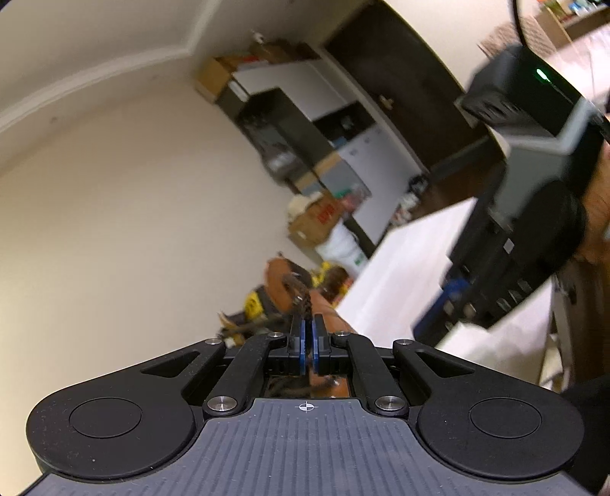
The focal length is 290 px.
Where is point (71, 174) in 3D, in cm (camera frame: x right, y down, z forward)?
(-161.3, -54.0, 141.8)

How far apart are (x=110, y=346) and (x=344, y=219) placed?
2015 millimetres

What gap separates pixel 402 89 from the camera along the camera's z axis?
112.50 inches

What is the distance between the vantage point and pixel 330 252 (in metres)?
2.291

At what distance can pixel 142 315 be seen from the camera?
1.547 metres

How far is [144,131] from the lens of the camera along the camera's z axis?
182.8 centimetres

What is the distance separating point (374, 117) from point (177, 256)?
2.837m

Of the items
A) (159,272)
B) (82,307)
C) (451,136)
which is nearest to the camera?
(82,307)

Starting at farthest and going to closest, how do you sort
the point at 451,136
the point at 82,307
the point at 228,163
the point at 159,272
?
the point at 451,136 > the point at 228,163 > the point at 159,272 > the point at 82,307

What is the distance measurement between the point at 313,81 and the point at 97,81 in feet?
7.131

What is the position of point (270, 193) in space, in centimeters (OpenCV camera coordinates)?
(-29.2, -50.4, 240.3)

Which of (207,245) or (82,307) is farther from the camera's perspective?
(207,245)

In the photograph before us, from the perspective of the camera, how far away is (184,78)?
2140 mm

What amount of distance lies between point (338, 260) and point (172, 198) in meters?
1.369

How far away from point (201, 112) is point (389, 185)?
2001 mm

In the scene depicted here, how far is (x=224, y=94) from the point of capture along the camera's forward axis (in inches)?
87.29

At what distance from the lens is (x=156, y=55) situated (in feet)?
5.180

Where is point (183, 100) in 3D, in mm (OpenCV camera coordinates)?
(-1075, -1348, 2103)

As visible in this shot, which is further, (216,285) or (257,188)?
(257,188)

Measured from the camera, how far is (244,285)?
2034mm

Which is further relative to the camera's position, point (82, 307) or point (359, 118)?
point (359, 118)

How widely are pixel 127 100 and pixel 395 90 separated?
9.428ft

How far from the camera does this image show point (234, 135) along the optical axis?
233.9 cm
